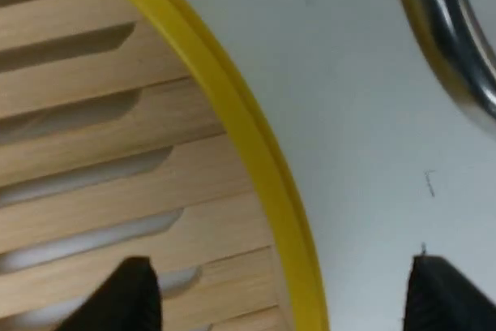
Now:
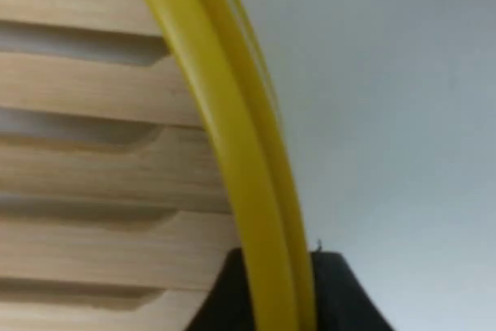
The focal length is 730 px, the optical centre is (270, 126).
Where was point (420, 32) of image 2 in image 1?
[299, 31]
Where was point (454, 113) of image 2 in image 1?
[334, 91]
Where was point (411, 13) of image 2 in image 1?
[291, 17]
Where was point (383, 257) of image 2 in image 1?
hidden
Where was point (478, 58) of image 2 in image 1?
[346, 47]
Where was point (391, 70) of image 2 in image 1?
[282, 62]
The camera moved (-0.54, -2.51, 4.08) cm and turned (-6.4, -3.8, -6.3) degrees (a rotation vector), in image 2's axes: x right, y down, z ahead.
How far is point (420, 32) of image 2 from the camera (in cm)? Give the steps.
In image 1: (299, 31)
Lens distortion: small
Corrected for the turn = (299, 31) rotated by (6.4, 3.8, 6.3) degrees = (364, -48)
Parallax in y = -48 - 32 = -80 px
Pixels from centre = -48 - 126 = -174 px
Depth = (focal length · move down - pixels from centre · move ahead) / parallax = (730 · (-2.51) - (-174) · 4.08) / (-80) = (-1832.3 - (-709.92)) / (-80) = -1122.38 / (-80) = 14.0 cm
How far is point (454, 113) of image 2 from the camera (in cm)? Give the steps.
In image 1: (334, 91)
Lens distortion: small
Corrected for the turn = (334, 91) rotated by (6.4, 3.8, 6.3) degrees = (392, 18)
Parallax in y = 18 - 113 = -95 px
Pixels from centre = 18 - 126 = -108 px
Depth = (focal length · move down - pixels from centre · move ahead) / parallax = (730 · (-2.51) - (-108) · 4.08) / (-95) = (-1832.3 - (-440.64)) / (-95) = -1391.66 / (-95) = 14.6 cm
